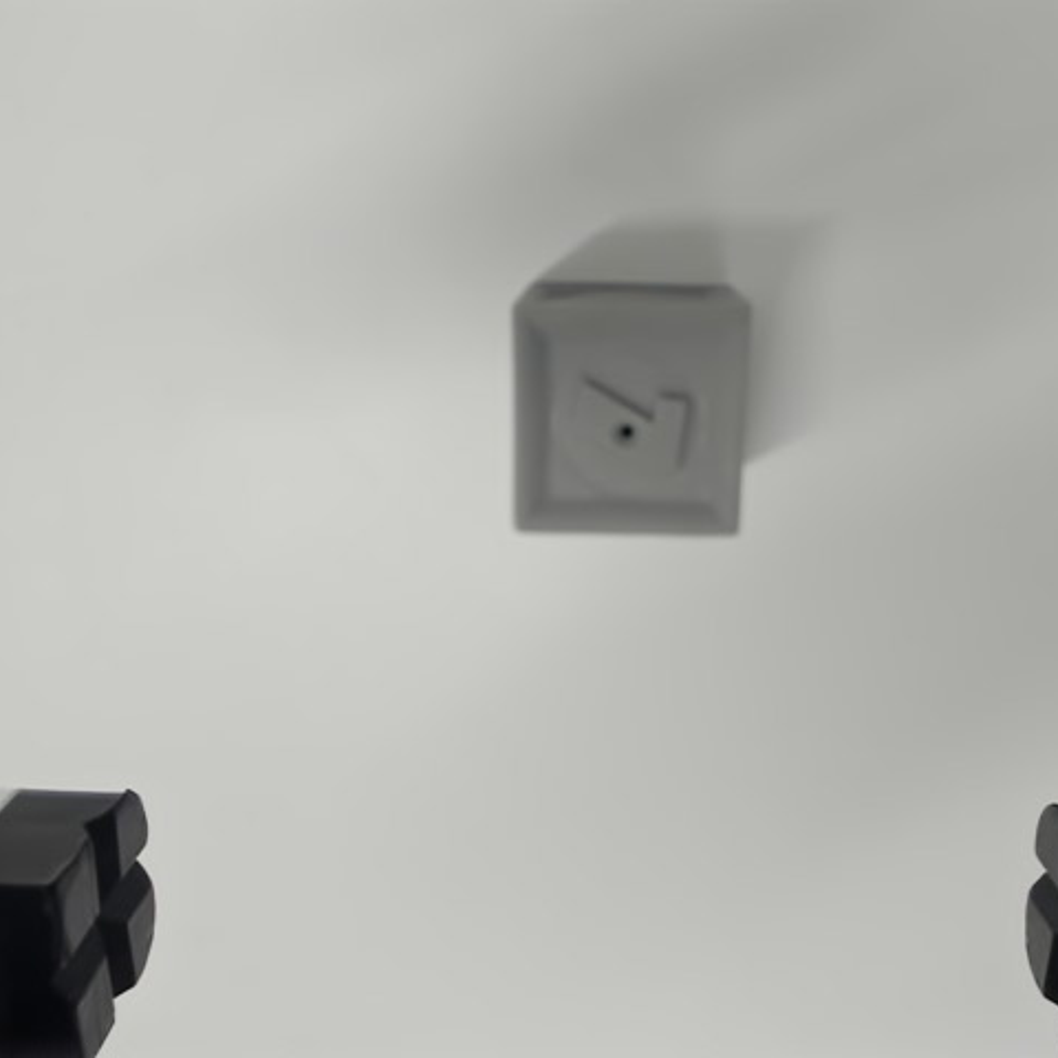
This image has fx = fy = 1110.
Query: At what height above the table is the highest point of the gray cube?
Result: Its top is 5.0 centimetres up.
